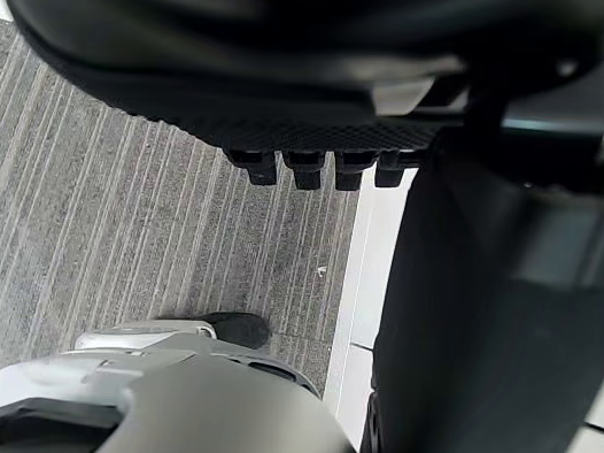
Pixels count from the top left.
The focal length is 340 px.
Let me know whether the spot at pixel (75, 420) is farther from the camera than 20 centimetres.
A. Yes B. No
B. No
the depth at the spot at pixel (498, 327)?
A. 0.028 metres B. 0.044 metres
B. 0.044 metres
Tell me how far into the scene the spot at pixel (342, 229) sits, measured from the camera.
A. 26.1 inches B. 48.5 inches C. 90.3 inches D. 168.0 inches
A. 26.1 inches
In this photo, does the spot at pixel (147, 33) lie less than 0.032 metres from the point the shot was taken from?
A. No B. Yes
A. No
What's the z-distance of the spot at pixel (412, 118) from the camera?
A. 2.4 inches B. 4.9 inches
A. 2.4 inches
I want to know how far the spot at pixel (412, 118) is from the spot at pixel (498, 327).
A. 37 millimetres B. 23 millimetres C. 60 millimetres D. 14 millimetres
A. 37 millimetres
